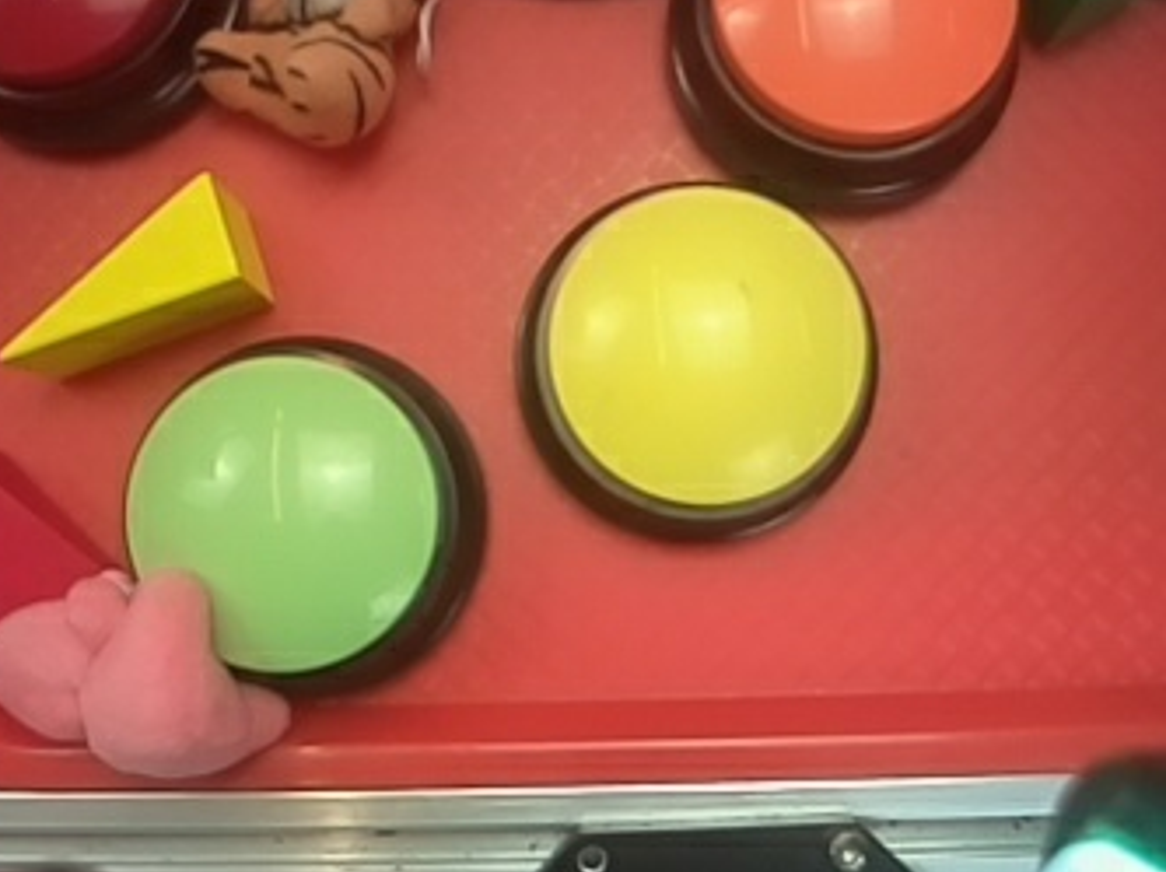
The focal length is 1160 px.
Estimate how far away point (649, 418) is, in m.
0.26
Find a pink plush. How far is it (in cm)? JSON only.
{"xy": [120, 670], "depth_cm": 23.6}
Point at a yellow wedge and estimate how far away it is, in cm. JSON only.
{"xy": [148, 278], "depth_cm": 25.7}
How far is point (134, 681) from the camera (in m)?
0.23
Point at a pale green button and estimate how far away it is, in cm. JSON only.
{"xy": [288, 499], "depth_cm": 25.0}
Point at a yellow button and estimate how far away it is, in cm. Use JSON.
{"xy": [709, 344], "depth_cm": 25.4}
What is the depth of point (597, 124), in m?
0.29
